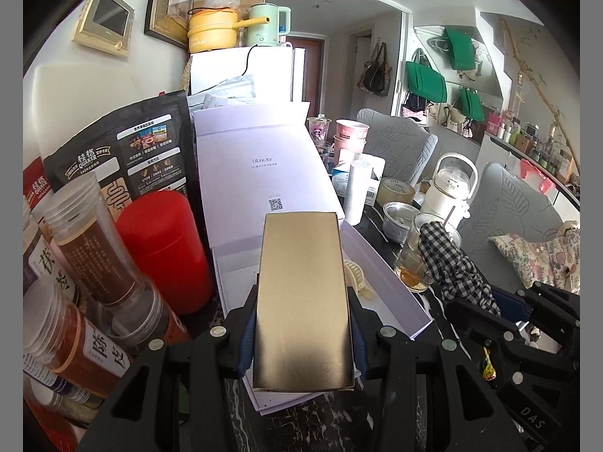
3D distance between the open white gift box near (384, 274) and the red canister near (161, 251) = 28.4 centimeters
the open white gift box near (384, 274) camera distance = 28.6 centimeters
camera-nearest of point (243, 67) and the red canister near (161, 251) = The red canister near (161, 251)
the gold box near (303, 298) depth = 9.8 centimeters
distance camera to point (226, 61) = 63.3 centimeters
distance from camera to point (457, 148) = 159.6 centimeters
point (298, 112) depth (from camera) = 37.9 centimeters
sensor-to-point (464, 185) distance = 31.9 centimeters
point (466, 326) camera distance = 8.9 centimeters
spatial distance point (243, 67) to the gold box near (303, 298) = 95.7 centimeters
